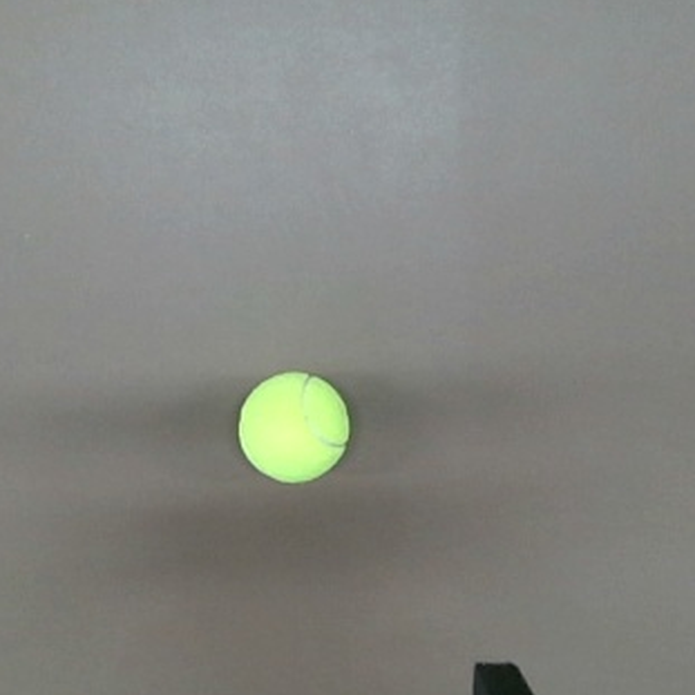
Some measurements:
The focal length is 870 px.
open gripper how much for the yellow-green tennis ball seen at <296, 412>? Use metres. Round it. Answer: 0.06 metres
